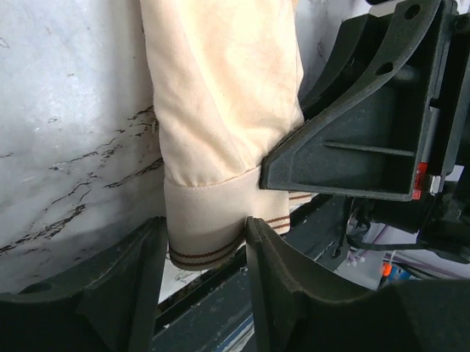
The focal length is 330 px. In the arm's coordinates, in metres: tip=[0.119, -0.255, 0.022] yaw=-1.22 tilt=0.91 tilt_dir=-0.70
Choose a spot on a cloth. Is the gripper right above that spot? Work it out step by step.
Cloth: pixel (226, 68)
Going straight down, the gripper lands at: (203, 224)
Offset right in the picture ≈ 0.011 m
Offset up in the picture ≈ 0.066 m
Picture right, in the arm's axes = (cos(yaw), sin(yaw)) = (cos(-1.22), sin(-1.22)) = (0.344, -0.939)
Picture up, in the arm's axes = (-sin(yaw), cos(yaw)) = (0.939, 0.344)
Move = offset right * picture right + offset up * picture up = 0.011 * (0.344, -0.939) + 0.066 * (0.939, 0.344) = (0.066, 0.012) m
Goal = tip + move = (0.119, -0.255) + (0.066, 0.012) = (0.185, -0.243) m
Length of the move = sqrt(0.066^2 + 0.012^2) = 0.067 m
Lined up (within 0.02 m)? 0.067 >= 0.02, so no
